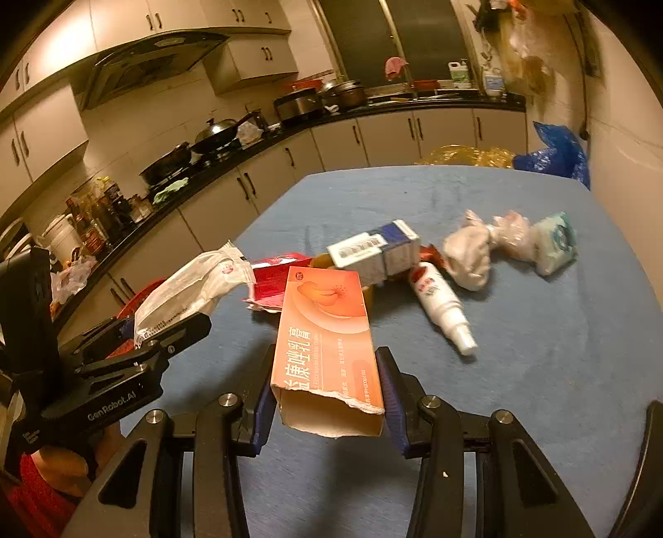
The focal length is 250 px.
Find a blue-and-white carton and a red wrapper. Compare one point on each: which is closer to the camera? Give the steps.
Blue-and-white carton: at (377, 248), depth: about 20.7 cm
Red wrapper: at (272, 282), depth: about 28.3 cm
Comparison: 20.7 < 28.3
Closer to the camera: blue-and-white carton
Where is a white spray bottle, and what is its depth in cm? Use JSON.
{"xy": [439, 306], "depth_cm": 19.4}
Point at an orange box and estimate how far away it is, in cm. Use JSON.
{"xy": [327, 348], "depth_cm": 10.3}
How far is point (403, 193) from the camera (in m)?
0.408
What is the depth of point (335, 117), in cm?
140.6
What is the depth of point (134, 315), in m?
0.162
